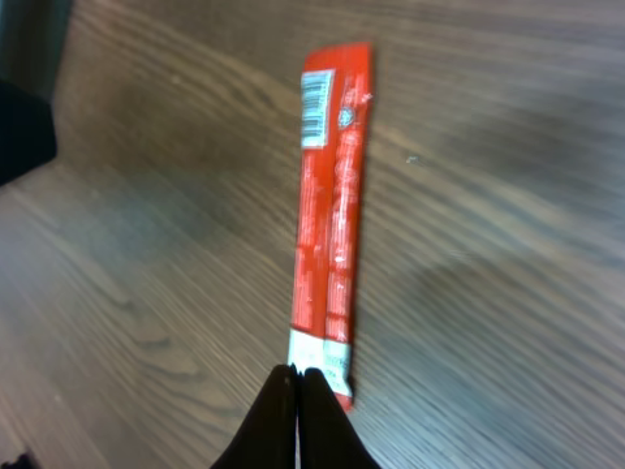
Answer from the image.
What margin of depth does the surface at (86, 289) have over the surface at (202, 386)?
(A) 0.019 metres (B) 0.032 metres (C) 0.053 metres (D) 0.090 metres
(C) 0.053 metres
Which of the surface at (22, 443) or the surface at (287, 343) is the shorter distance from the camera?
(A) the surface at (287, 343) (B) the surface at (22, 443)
(A) the surface at (287, 343)
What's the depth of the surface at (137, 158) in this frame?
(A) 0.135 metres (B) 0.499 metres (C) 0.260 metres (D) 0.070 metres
(C) 0.260 metres
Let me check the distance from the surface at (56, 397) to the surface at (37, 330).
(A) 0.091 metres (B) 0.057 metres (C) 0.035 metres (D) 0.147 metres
(B) 0.057 metres
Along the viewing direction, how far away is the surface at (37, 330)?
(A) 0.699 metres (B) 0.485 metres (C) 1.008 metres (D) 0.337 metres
(D) 0.337 metres
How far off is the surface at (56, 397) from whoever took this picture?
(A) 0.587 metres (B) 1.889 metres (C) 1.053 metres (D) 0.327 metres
(D) 0.327 metres
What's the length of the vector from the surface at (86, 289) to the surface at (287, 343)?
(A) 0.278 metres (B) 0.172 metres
(B) 0.172 metres
